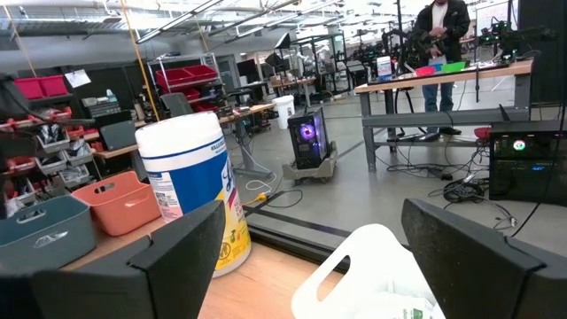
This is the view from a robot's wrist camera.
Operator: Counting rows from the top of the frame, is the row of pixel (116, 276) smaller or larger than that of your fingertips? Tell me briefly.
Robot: The row number is larger for pixel (116, 276).
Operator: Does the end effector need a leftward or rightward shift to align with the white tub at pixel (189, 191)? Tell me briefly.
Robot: From what I can see, left.
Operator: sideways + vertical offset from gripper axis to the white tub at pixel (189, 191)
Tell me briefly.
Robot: The gripper should go 12.3 cm left and 9.6 cm down.
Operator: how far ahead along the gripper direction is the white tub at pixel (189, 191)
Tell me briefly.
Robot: 20.5 cm or so.
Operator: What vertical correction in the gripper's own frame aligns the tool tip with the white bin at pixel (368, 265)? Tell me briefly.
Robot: The gripper should go 15.6 cm down.
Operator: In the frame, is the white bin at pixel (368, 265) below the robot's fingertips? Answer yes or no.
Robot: Yes.
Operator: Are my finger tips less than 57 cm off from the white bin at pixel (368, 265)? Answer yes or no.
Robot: Yes
